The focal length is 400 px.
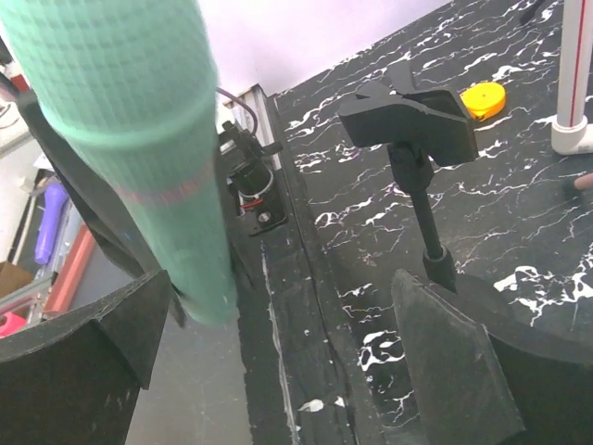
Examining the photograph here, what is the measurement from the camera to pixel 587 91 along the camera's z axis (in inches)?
21.27

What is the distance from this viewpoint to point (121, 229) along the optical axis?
7.41 inches

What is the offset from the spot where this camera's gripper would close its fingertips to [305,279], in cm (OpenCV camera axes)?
(1.8, 5.9, 41.3)

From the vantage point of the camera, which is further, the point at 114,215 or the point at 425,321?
the point at 114,215

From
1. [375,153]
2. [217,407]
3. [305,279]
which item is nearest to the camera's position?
[217,407]

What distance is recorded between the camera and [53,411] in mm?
73

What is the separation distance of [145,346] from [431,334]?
0.275 feet

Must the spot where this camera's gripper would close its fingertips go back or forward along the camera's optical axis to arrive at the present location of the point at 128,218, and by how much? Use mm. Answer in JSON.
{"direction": "forward", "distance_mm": 38}

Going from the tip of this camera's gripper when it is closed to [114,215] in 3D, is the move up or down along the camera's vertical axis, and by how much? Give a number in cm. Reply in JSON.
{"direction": "up", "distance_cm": 2.4}

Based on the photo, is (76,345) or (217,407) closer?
(76,345)

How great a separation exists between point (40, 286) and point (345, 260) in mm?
642

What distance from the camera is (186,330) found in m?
0.594

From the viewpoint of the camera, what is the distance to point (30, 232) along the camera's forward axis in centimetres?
250.1

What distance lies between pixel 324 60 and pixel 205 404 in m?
0.709

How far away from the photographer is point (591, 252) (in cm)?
42.5

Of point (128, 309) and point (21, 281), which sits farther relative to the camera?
point (21, 281)

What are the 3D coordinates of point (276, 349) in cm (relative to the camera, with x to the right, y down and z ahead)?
(-2.6, 16.2, 51.2)

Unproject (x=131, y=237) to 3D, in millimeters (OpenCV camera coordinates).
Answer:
(-79, 7, 189)

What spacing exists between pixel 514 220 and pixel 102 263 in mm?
715

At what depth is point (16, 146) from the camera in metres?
1.314

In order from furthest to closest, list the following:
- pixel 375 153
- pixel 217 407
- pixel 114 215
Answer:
1. pixel 375 153
2. pixel 217 407
3. pixel 114 215

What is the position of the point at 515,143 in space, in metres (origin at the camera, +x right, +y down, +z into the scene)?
(0.292, -0.106, 0.542)

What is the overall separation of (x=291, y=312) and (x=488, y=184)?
306 millimetres

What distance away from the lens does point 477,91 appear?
0.595 m

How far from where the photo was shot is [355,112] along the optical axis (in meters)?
0.222

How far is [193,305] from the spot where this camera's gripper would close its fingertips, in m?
0.071

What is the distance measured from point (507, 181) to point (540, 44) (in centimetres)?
26.8
